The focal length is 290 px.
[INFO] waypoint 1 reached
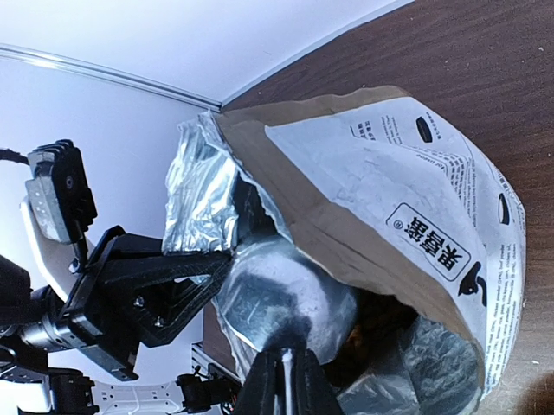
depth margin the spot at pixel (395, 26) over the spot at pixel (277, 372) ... 31.7 cm
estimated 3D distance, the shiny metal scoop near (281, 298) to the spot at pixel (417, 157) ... 10.0 cm
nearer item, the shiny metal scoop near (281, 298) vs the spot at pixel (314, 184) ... The shiny metal scoop near (281, 298)
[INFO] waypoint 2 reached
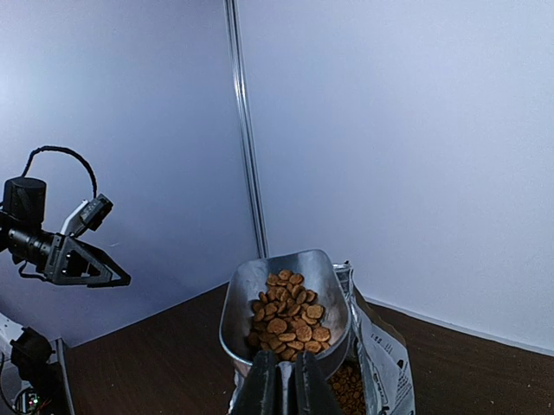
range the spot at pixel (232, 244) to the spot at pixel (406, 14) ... 82.4 cm
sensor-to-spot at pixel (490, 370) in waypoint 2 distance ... 38.8 cm
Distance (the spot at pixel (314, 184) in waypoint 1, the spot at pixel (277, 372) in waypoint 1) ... 7.3 cm
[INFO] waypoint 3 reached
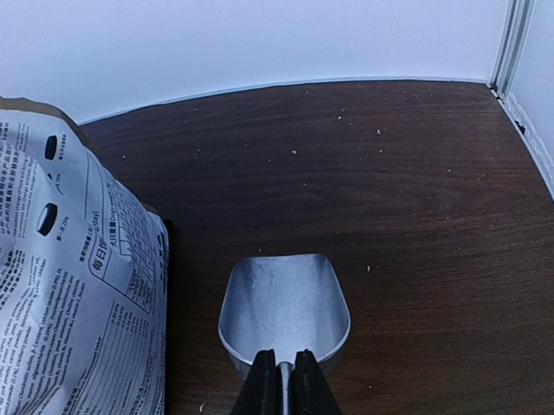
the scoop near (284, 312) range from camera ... 13.9 cm
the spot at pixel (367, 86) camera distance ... 41.9 cm
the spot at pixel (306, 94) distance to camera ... 43.0 cm
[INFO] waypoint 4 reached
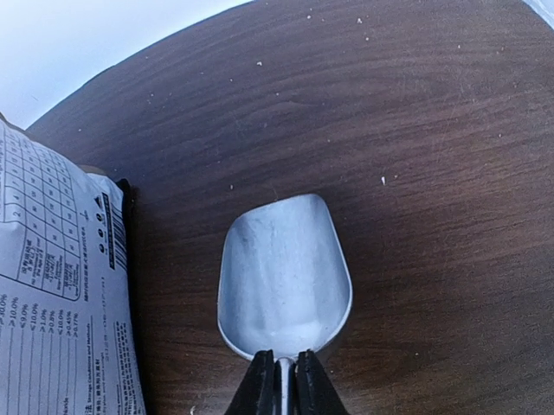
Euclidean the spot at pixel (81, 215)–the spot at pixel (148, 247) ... 7.1 cm
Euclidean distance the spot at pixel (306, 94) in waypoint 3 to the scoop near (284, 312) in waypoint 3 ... 36.8 cm
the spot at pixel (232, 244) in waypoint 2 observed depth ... 95.8 cm
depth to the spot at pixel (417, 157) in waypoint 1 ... 14.0 cm
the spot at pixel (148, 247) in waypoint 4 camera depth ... 21.4 cm
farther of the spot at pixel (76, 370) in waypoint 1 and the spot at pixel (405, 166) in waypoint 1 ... The spot at pixel (76, 370) in waypoint 1
